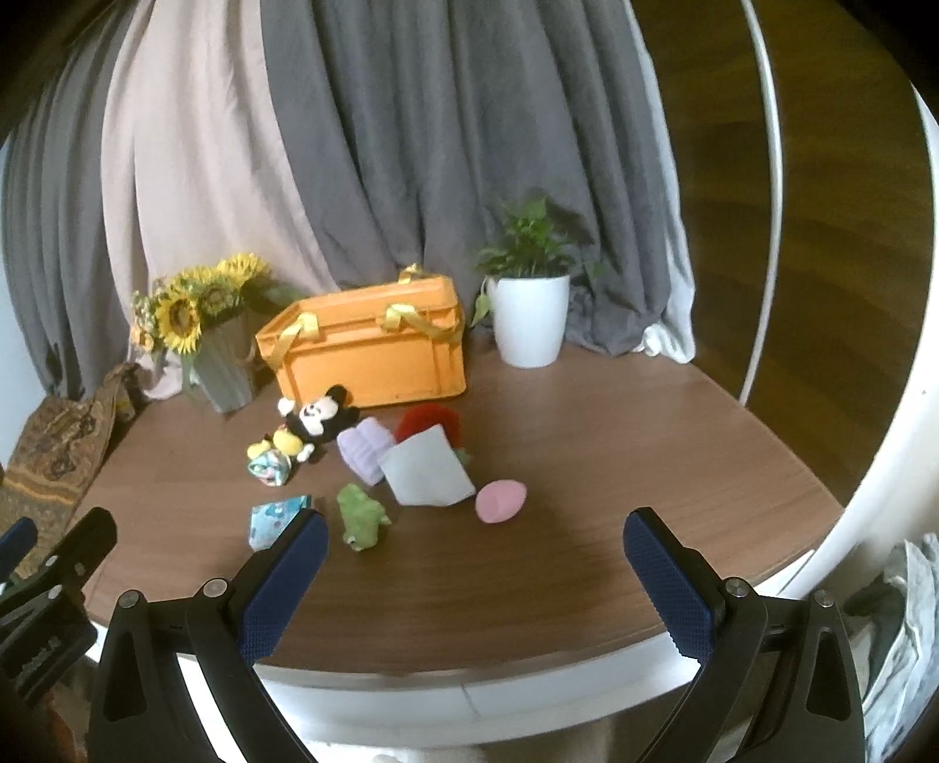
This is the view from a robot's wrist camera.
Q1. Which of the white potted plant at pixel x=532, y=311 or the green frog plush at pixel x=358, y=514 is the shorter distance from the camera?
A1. green frog plush

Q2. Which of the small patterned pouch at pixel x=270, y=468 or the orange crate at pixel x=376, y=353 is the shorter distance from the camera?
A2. small patterned pouch

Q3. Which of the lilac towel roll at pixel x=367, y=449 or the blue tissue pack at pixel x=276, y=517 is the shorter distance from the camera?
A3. blue tissue pack

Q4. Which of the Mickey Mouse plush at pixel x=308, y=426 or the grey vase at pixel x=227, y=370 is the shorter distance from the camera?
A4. Mickey Mouse plush

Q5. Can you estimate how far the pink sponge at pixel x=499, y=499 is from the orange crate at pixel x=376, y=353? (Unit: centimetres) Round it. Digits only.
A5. 27

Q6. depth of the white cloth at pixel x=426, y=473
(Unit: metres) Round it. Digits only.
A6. 0.35

